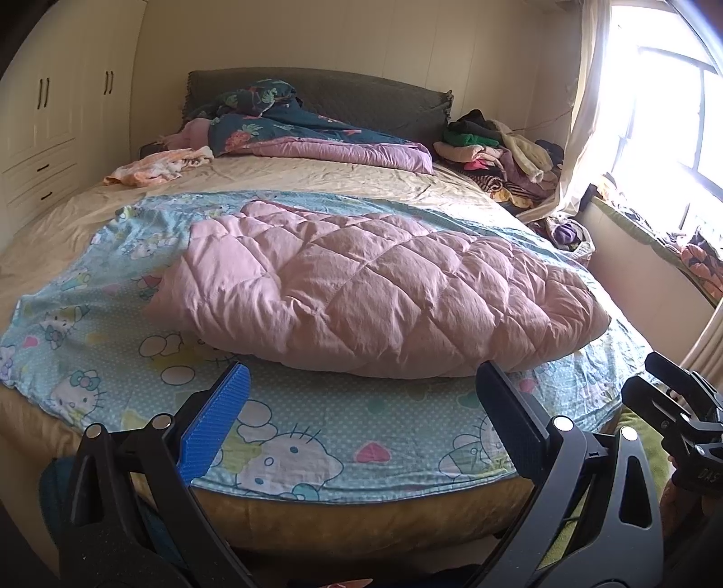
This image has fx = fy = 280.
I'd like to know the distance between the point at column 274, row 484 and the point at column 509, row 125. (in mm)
around 3061 mm
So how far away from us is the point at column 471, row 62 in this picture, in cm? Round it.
around 178 cm
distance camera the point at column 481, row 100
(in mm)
around 1993 mm
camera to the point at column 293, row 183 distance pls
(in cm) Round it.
around 86 cm
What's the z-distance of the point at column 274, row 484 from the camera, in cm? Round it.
around 18 cm
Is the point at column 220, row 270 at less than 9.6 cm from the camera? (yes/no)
no
